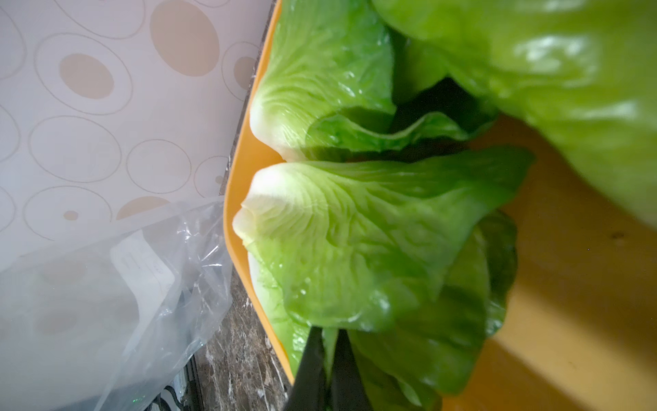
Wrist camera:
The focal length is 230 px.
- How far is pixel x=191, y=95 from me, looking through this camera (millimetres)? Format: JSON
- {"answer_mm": 436}
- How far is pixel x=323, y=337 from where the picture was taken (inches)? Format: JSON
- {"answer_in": 3.2}
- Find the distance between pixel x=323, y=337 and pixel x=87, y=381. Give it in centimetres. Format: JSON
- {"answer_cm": 80.4}
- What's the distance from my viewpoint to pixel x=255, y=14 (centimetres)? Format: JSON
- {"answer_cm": 44.4}
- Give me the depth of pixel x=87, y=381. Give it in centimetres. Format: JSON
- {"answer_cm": 53.8}
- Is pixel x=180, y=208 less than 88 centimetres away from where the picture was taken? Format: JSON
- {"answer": true}
